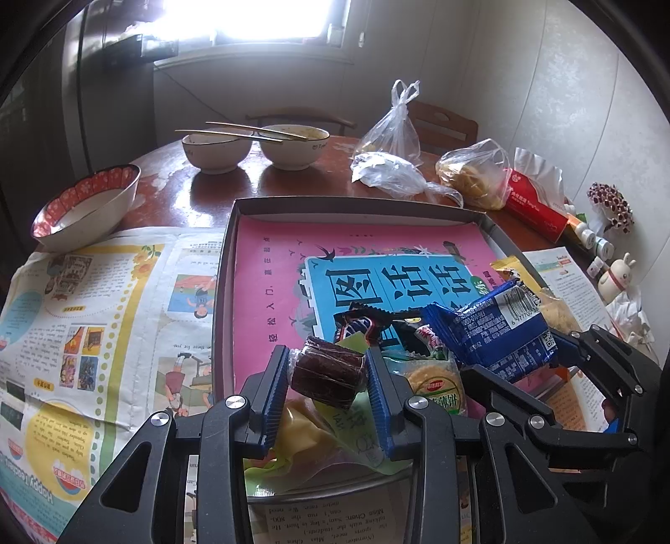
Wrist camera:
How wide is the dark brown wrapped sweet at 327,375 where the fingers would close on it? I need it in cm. 3.2 cm
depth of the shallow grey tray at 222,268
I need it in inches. 6.3 in
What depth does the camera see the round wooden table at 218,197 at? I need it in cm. 29.4 cm
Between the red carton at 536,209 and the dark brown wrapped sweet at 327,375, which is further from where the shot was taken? the red carton
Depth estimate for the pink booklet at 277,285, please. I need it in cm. 19.1 cm
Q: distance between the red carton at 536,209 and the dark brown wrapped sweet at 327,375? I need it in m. 0.539 m
